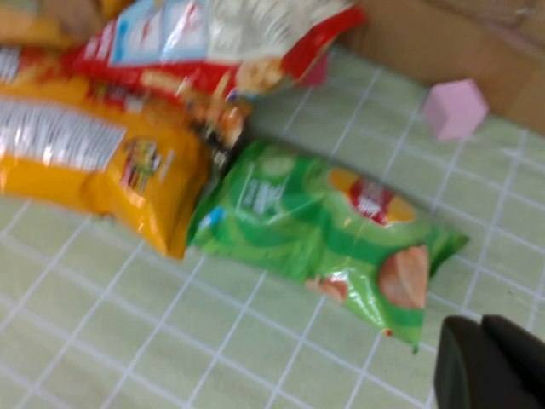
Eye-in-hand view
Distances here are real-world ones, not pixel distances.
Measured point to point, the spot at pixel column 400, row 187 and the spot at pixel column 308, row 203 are 0.142m apart.
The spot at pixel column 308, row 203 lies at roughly 0.338m from the camera.
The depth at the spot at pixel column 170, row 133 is 0.396m.
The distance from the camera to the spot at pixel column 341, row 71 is 0.504m.
